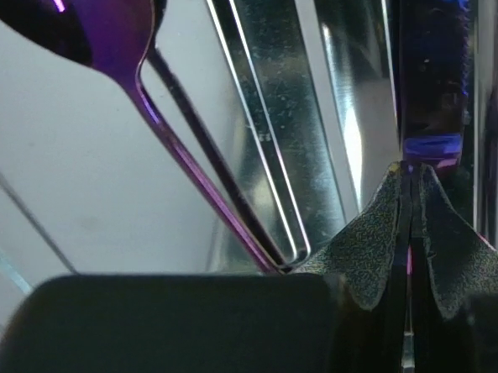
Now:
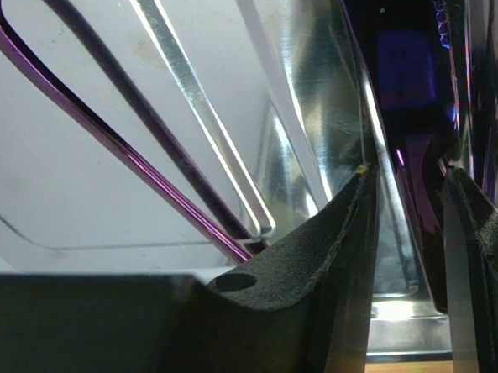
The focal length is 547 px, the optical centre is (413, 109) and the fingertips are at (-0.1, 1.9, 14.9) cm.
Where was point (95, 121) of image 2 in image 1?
[185, 157]
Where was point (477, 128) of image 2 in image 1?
[483, 149]
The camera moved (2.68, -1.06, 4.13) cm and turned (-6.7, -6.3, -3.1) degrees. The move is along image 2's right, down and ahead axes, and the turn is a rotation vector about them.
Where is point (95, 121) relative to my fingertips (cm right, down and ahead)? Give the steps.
In image 1: (185, 157)
Lens distortion: small
Without the rotation = (185, 157) rotated by (6.7, 6.3, 3.1) degrees = (253, 82)
Shift in x = 253 − 95 = 158 px
Pixels from centre = 253 − 413 = -160 px
Depth = (focal length × move right − pixels from centre × move ahead) / shift = (547 × 2.68 − (-160) × 4.13) / 158 = (1465.96 − (-660.8)) / 158 = 2126.76 / 158 = 13.5 cm
Right of the camera = (x − centre x) × depth / focal length = (95 − 413) × 13.5 / 547 = -7.8 cm
Down from the camera = (y − centre y) × depth / focal length = (121 − 109) × 13.5 / 547 = 0.3 cm
Offset = (right, down, depth) − fingertips = (-7.8, 0.3, 13.5) − (-0.1, 1.9, 14.9) = (-7.7, -1.6, -1.4) cm
Between the fingers? no
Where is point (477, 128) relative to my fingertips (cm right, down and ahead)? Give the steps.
In image 1: (483, 149)
Lens distortion: small
Without the rotation = (483, 149) rotated by (6.7, 6.3, 3.1) degrees = (544, 91)
Shift in x = 544 − 477 = 67 px
Pixels from centre = 544 − 413 = 131 px
Depth = (focal length × move right − pixels from centre × move ahead) / shift = (547 × 2.68 − 131 × 4.13) / 67 = (1465.96 − 541.03) / 67 = 924.93 / 67 = 13.8 cm
Right of the camera = (x − centre x) × depth / focal length = (477 − 413) × 13.8 / 547 = 1.6 cm
Down from the camera = (y − centre y) × depth / focal length = (128 − 109) × 13.8 / 547 = 0.5 cm
Offset = (right, down, depth) − fingertips = (1.6, 0.5, 13.8) − (-0.1, 1.9, 14.9) = (1.7, -1.4, -1.1) cm
Between the fingers? maybe
